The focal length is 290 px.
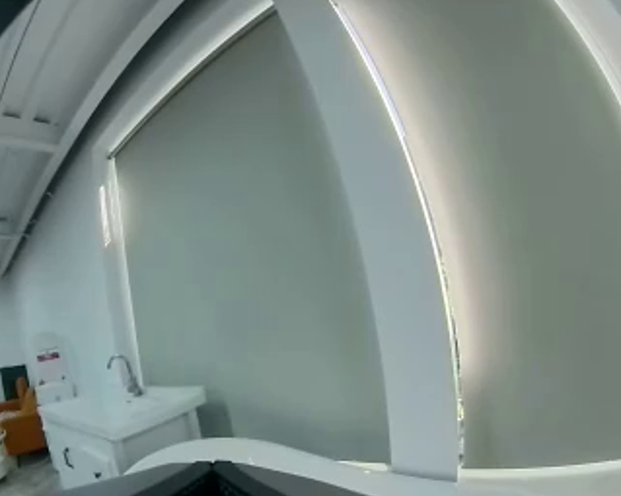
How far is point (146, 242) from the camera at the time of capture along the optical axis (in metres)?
1.63

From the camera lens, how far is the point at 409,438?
80.4 cm

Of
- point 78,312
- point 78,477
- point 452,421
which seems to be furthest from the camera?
point 78,312

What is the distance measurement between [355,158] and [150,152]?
53.23 inches

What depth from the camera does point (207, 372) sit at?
1.33m

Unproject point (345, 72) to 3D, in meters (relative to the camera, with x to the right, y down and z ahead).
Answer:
(0.145, -0.604, 1.022)

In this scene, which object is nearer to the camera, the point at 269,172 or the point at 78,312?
the point at 269,172

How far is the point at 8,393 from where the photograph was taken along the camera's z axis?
2.33m

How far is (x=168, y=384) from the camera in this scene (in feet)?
4.78

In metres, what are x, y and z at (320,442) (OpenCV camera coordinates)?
(0.082, 0.777, 1.054)

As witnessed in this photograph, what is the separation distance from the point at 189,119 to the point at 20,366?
4.37 m

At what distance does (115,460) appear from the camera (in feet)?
2.33

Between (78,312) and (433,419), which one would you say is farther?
(78,312)

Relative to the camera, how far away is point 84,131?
1.86m

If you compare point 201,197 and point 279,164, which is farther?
point 201,197

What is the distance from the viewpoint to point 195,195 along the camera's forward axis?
1.47 metres

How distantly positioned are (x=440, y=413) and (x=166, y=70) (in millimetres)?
1997

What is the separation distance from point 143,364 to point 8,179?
7.549 ft

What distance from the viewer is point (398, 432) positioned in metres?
0.82

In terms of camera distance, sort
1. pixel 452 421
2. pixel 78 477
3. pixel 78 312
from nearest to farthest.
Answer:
1. pixel 452 421
2. pixel 78 477
3. pixel 78 312

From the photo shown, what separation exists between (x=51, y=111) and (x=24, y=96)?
0.832 ft

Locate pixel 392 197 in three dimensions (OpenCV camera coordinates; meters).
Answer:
(0.245, -0.153, 0.929)

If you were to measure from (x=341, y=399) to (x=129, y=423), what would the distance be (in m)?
0.84
